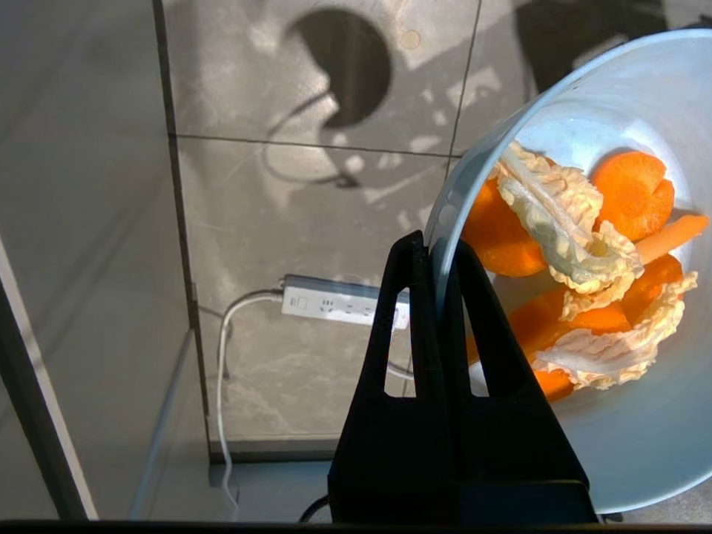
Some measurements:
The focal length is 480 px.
(1) Say the depth of the spot at pixel (113, 97). I need it in centimetres. Number only.
Solution: 39.6
(2) At which pixel can you see a white power strip, and how far away, in centimetres?
Solution: (345, 301), 76.9 cm
